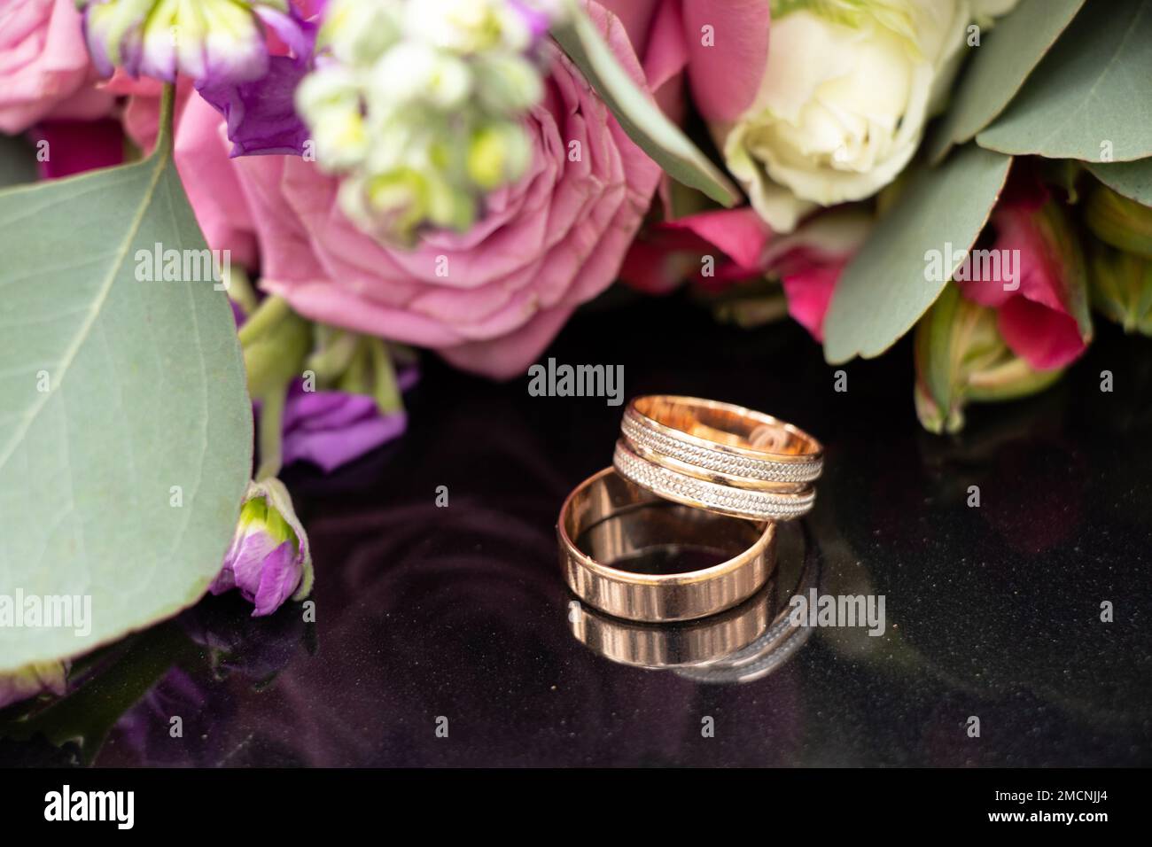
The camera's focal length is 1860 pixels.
What distance is the large green leaf located at (905, 252) from the camera at?
About 195 mm from the camera.

Has the green flower bud located at (966, 363) got more than 400 mm of space between it and the camera?
No.

How far off is the gold wedding ring located at (646, 532) from whoever took this picture?
The depth is 213 mm.

What depth would a depth sensor at the camera report for pixel (124, 448)?
Pixel (124, 448) sits about 167 mm away.

please estimate depth for the purple flower located at (338, 424)
211 mm or so.

distance the large green leaf located at (905, 252) and the gold wedding ring located at (646, 532)
I get 44 mm.

Check: pixel (387, 542) nearer than 140 mm to camera?
No.

How far is the green flower bud located at (966, 363) from the purple flower located at (338, 424)?
Estimated: 70 mm.

